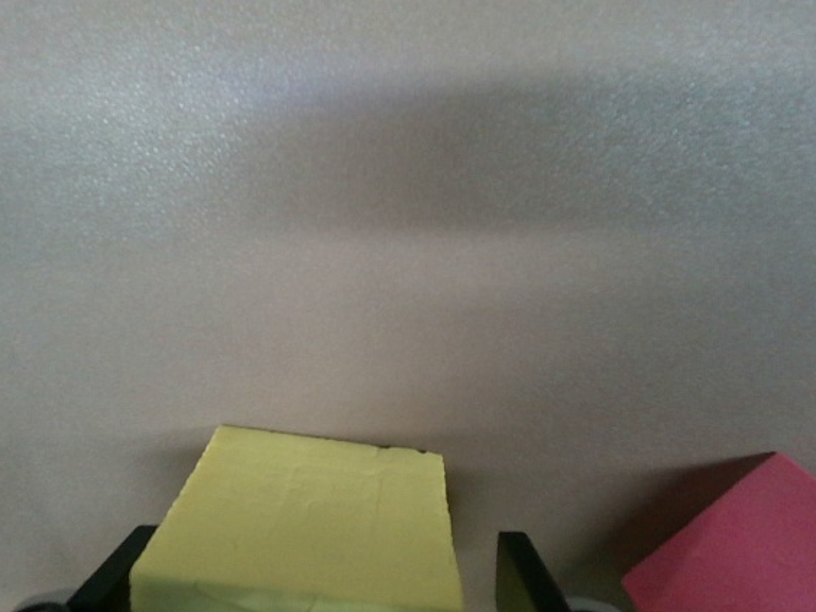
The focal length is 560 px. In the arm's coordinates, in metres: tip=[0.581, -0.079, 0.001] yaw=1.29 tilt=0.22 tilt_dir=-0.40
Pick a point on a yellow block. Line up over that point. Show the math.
Yellow block: pixel (301, 564)
Going straight down, the gripper lands at: (334, 541)
Gap right in the picture ~ -0.001 m
Gap up in the picture ~ 0.034 m (measured parallel to the ground, though from here the point appears below the landing spot)
Picture right, in the arm's axes = (cos(yaw), sin(yaw)) = (cos(1.29), sin(1.29)) = (0.277, 0.961)
Picture up, in the arm's axes = (-sin(yaw), cos(yaw)) = (-0.961, 0.277)
Move = gap right * picture right + gap up * picture up = -0.001 * (0.277, 0.961) + 0.034 * (-0.961, 0.277) = (-0.033, 0.008) m
Goal = tip + move = (0.581, -0.079) + (-0.033, 0.008) = (0.548, -0.071) m
Length of the move = sqrt((-0.033)**2 + 0.008**2) = 0.034 m
Lined up before moving (within 0.02 m)? 0.034 >= 0.02, so no
